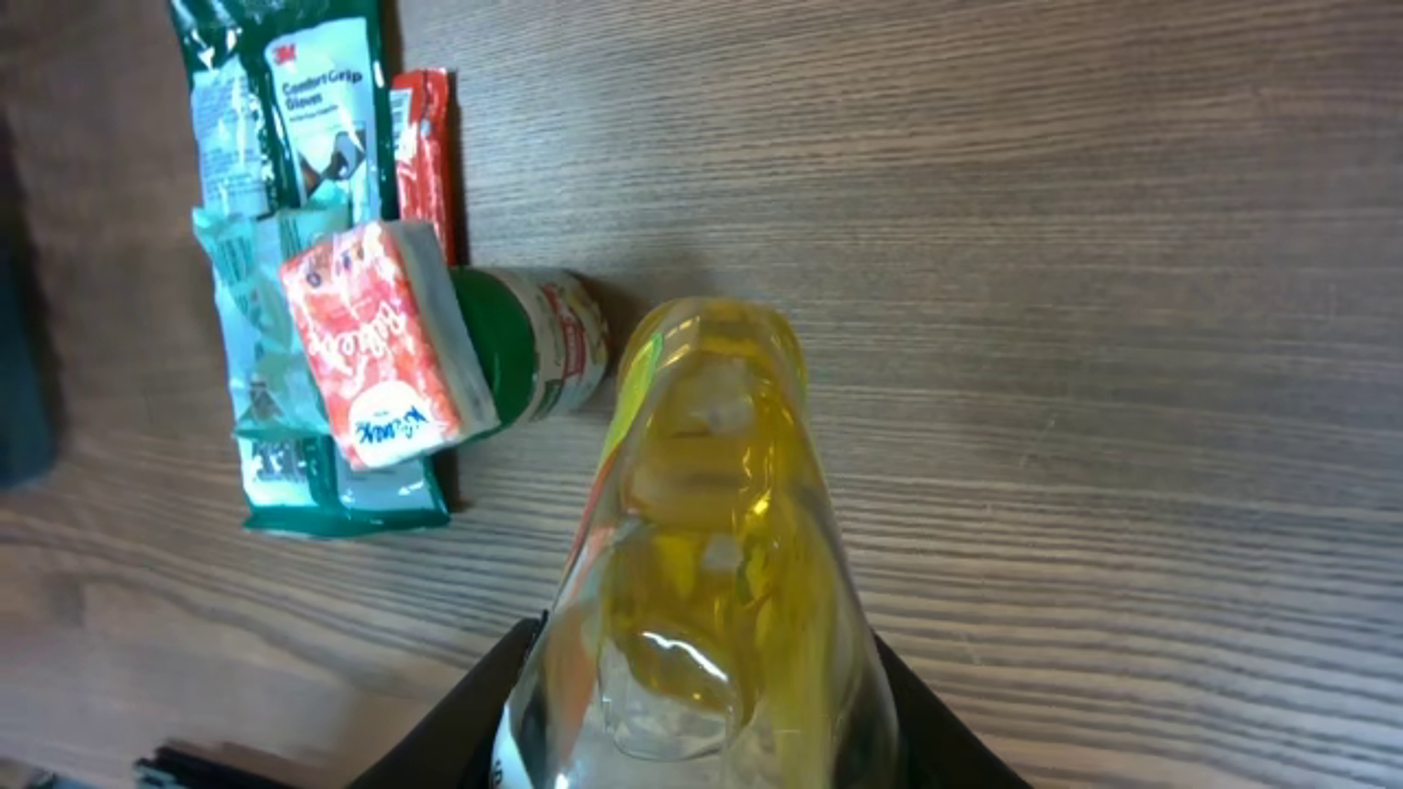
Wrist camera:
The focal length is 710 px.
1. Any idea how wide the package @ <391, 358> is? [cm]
Approx. 5.5cm.
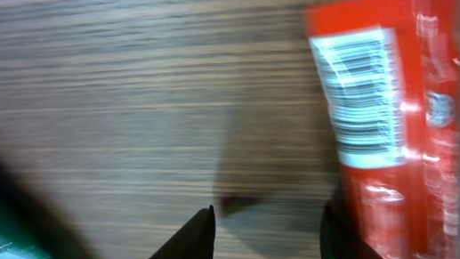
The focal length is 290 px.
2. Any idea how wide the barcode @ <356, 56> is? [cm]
Approx. 1.6cm.
